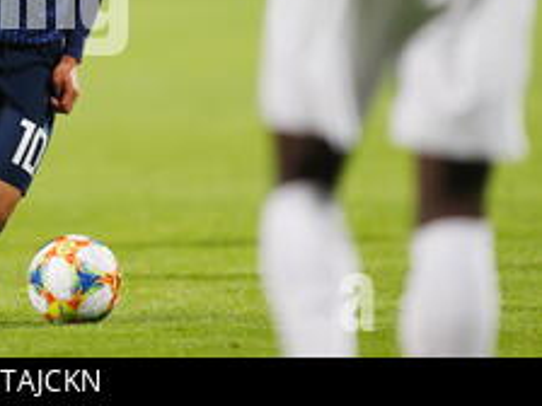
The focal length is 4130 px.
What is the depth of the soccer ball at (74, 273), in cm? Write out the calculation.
Edges: (27, 278), (122, 278)
Physical size ≈ 31.7 cm
Apparent size = 122 − 27 = 95 px
Depth = focal length × physical size ÷ apparent size = 4130 × 31.7 ÷ 95 = 1378.1 cm
